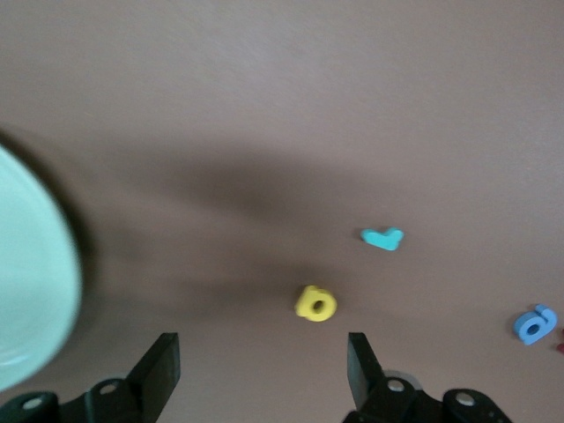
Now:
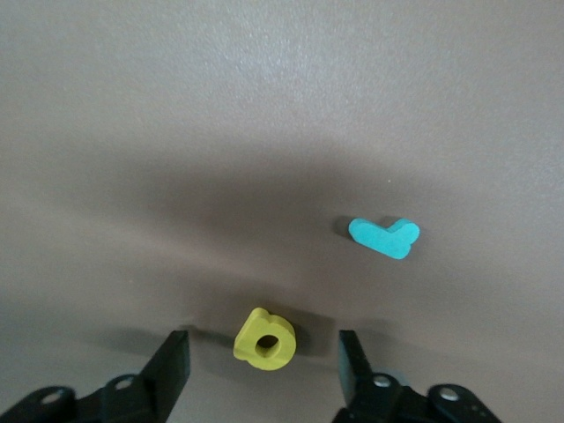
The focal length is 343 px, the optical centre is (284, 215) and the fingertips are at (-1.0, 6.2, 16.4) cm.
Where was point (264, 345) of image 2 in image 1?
[315, 306]
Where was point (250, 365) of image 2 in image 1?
[307, 319]
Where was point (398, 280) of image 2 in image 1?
[392, 263]
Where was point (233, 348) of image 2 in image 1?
[297, 309]
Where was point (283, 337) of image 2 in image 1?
[328, 301]
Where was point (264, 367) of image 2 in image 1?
[316, 320]
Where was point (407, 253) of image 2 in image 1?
[396, 247]
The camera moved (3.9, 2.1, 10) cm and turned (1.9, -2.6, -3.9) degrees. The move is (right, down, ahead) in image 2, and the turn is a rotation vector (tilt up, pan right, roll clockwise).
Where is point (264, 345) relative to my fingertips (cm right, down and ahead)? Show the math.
Match in image 1: (315, 306)
Lens distortion: small
Corrected for the turn = (315, 306) rotated by (-1.9, 2.6, 3.9) degrees = (324, 321)
Shift in x = 324 - 264 = 60 px
Pixels from centre = 324 - 284 = 40 px
Depth = (focal length * move right - pixels from centre * move ahead) / shift = (343 * 3.9 - 40 * 10) / 60 = (1337.7 - 400) / 60 = 937.7 / 60 = 15.6 cm
Right of the camera = (x - centre x) * depth / focal length = (264 - 284) * 15.6 / 343 = -0.9 cm
Down from the camera = (y - centre y) * depth / focal length = (345 - 215) * 15.6 / 343 = 5.9 cm
Offset = (right, down, depth) - fingertips = (-0.9, 5.9, 15.6) - (-1.0, 6.2, 16.4) = (0.1, -0.3, -0.8) cm
Between the fingers? yes
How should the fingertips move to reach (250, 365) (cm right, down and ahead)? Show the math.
Match in image 1: (307, 319)
Lens distortion: small
Corrected for the turn = (307, 319) rotated by (-1.9, 2.6, 3.9) degrees = (315, 334)
Shift in x = 315 - 250 = 65 px
Pixels from centre = 315 - 284 = 31 px
Depth = (focal length * move right - pixels from centre * move ahead) / shift = (343 * 3.9 - 31 * 10) / 65 = (1337.7 - 310) / 65 = 1027.7 / 65 = 15.8 cm
Right of the camera = (x - centre x) * depth / focal length = (250 - 284) * 15.8 / 343 = -1.6 cm
Down from the camera = (y - centre y) * depth / focal length = (365 - 215) * 15.8 / 343 = 6.9 cm
Offset = (right, down, depth) - fingertips = (-1.6, 6.9, 15.8) - (-1.0, 6.2, 16.4) = (-0.6, 0.7, -0.6) cm
Between the fingers? yes
